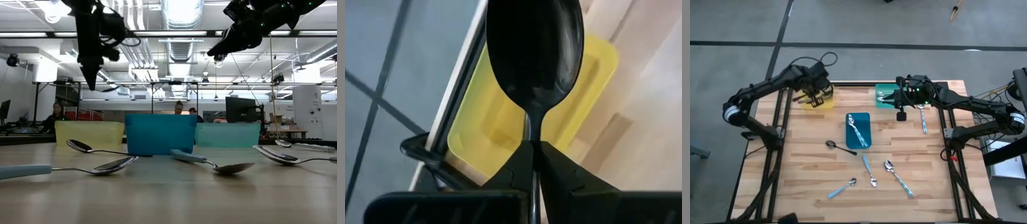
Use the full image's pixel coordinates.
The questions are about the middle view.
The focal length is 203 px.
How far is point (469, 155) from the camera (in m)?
0.259
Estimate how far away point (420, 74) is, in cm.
136.1
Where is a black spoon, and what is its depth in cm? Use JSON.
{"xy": [534, 53], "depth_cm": 9.1}
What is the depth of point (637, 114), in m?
0.235
